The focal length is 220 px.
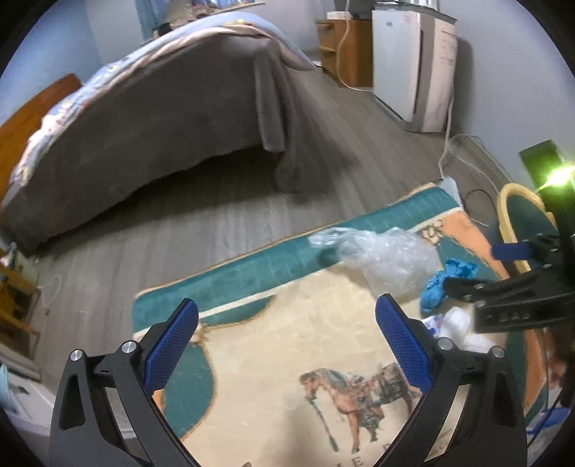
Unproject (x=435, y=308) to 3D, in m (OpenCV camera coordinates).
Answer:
(0.162, 0.079, 0.196)

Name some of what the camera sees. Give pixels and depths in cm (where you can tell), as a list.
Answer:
- grey cover (151, 126): 47.3 cm
- yellow-rimmed bin (507, 201)
- crumpled clear plastic bag (385, 255)
- horse-patterned rug (266, 345): 21.2 cm

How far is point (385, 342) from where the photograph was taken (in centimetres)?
19.5

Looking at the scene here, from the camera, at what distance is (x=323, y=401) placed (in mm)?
173

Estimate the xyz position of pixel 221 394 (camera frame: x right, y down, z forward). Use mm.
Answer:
(-70, 168, 184)

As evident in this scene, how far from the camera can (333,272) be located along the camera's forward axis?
0.795 feet

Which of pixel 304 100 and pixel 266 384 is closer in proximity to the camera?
pixel 266 384

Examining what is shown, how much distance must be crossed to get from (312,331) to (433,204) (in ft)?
0.782

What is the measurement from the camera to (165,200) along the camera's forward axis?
73.3 centimetres

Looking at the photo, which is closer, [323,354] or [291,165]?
[323,354]

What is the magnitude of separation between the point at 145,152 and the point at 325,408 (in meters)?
0.724

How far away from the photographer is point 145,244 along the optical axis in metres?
0.628

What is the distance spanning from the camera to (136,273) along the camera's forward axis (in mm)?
566

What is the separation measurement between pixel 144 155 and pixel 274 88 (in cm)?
42.8

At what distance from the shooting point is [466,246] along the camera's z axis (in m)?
0.227

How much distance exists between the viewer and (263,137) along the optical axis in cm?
50.5

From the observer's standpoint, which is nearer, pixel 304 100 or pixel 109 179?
pixel 109 179

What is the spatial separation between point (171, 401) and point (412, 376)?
0.835 feet
